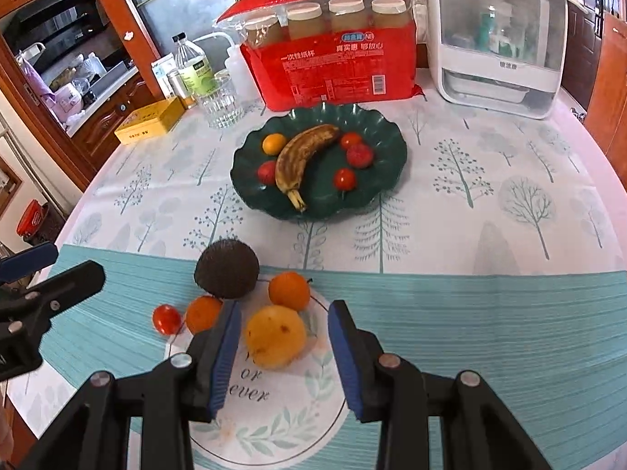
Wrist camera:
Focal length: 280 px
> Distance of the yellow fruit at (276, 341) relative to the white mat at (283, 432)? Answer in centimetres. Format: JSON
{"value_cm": 9.1}
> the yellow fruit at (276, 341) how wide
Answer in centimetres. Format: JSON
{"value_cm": 5.4}
